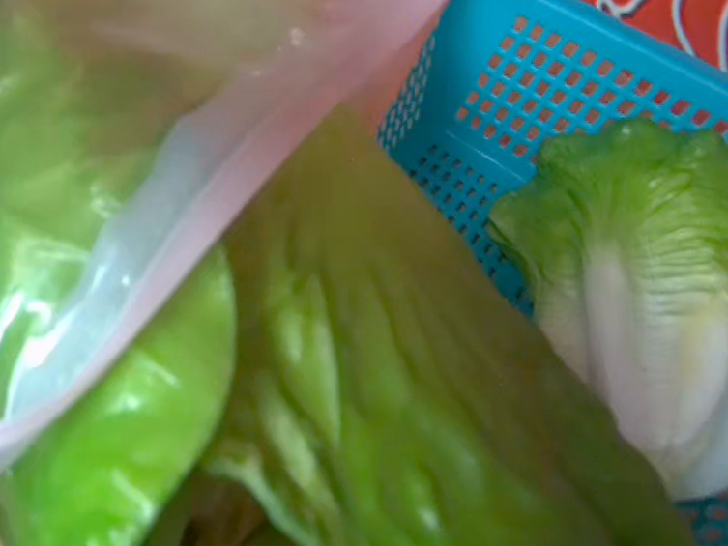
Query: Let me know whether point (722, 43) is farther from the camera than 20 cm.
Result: yes
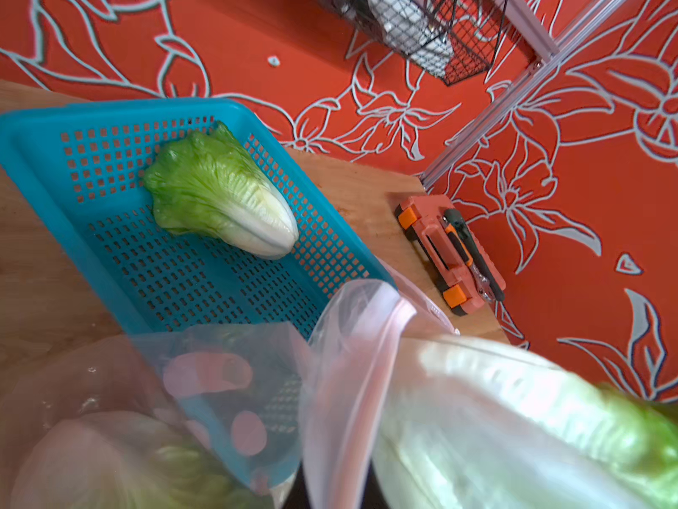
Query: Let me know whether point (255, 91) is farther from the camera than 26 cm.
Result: yes
